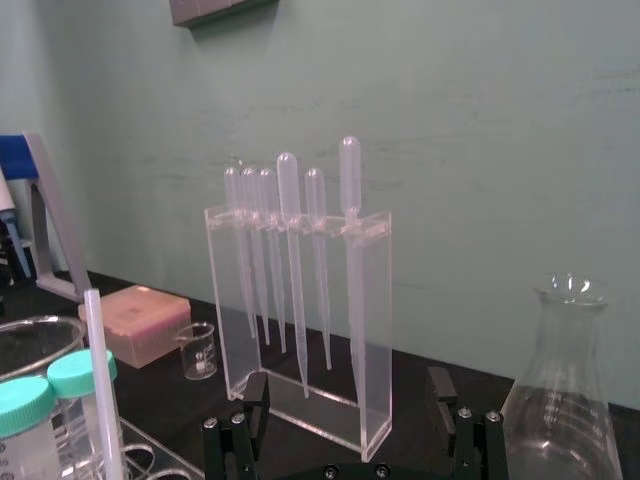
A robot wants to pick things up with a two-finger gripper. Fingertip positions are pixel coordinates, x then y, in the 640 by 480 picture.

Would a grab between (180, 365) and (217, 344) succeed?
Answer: Yes

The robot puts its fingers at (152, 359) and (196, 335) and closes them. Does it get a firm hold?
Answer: No

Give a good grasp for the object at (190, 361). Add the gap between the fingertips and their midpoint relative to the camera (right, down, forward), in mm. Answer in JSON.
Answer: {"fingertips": [[169, 361], [227, 347]], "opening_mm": 62, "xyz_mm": [-138, 119, 432]}

